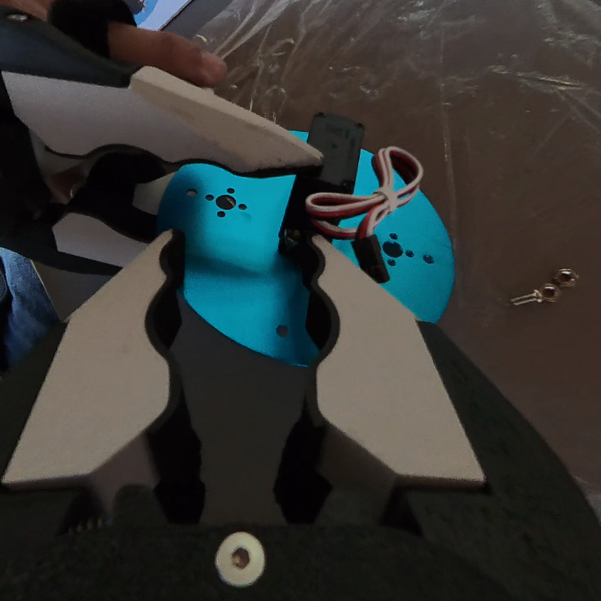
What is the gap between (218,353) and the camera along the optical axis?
205mm

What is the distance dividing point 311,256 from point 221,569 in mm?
87

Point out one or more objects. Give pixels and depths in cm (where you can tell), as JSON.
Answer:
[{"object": "round blue metal disc", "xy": [236, 265], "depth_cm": 14.8}, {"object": "black servo", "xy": [333, 154], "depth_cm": 14.1}, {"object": "crinkled clear plastic bag", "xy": [499, 80]}]

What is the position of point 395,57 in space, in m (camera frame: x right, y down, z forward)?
(0.045, -0.121, 0.203)

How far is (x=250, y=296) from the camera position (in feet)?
0.469

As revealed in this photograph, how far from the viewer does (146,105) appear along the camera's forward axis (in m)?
0.114

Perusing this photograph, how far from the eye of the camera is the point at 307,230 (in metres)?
0.145

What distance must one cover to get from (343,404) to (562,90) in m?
0.187

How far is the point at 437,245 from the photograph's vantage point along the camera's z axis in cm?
17.5

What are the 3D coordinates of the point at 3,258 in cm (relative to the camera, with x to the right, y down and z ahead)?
(-31.5, -4.4, 39.0)

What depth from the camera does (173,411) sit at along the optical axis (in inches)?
2.81

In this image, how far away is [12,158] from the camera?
13.1 centimetres

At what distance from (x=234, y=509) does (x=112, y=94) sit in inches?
7.14

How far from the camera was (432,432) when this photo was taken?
0.074m
